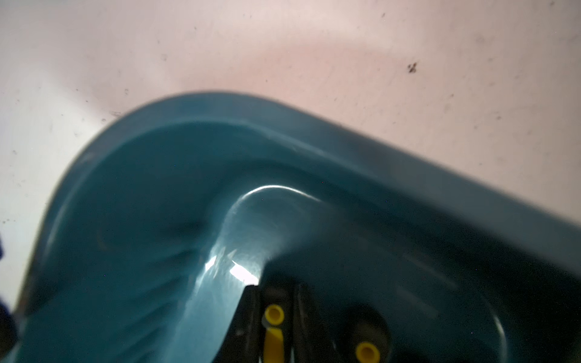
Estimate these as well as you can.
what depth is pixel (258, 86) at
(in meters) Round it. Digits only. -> 0.10
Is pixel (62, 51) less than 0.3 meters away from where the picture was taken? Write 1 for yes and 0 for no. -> 1
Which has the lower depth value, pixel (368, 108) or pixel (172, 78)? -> pixel (368, 108)
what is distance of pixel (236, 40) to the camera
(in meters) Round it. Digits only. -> 0.10
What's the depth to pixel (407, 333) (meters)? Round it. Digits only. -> 0.08
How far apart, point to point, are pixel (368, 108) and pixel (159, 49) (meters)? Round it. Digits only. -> 0.12
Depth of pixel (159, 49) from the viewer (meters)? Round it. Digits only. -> 0.12
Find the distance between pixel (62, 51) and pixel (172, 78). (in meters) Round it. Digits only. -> 0.09
